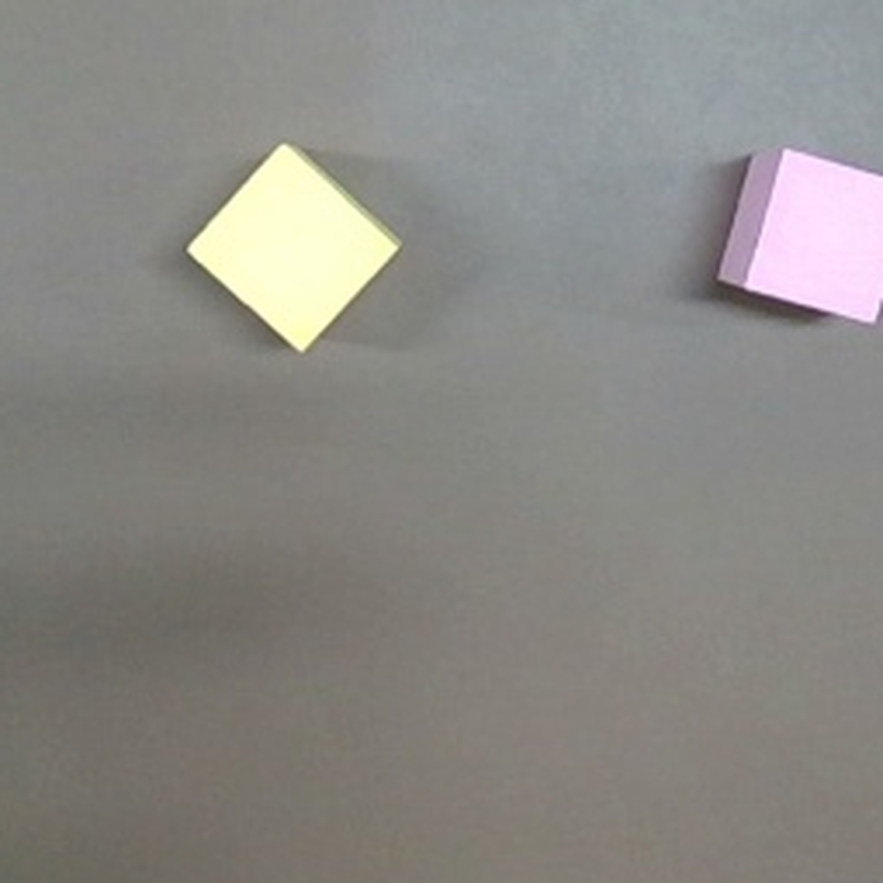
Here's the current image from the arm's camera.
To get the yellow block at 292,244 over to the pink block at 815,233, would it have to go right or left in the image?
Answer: right
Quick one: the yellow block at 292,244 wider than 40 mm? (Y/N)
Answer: Y
